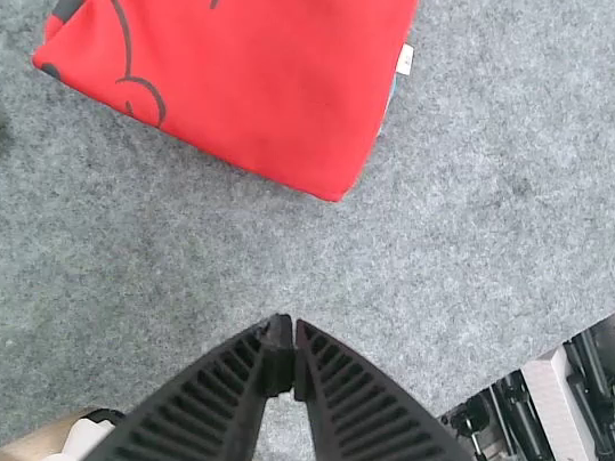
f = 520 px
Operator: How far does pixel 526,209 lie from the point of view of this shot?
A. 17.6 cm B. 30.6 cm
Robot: B
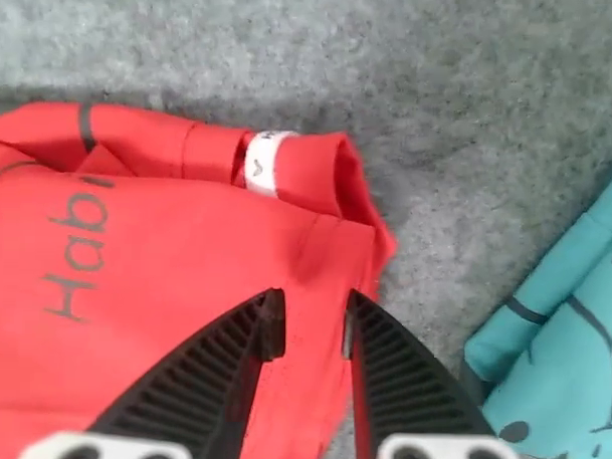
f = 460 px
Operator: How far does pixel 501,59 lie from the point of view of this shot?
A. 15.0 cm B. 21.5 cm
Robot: A
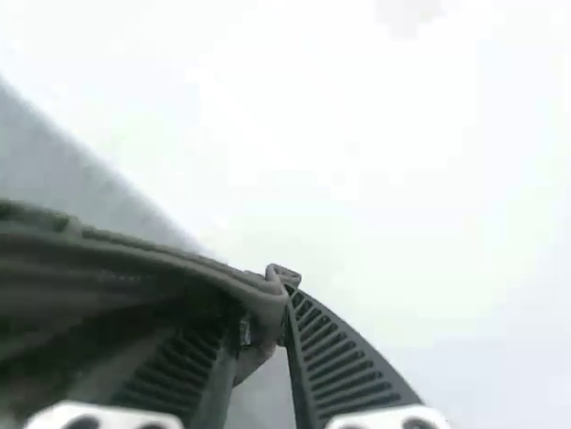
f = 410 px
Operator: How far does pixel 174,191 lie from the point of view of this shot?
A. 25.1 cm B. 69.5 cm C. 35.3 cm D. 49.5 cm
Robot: D
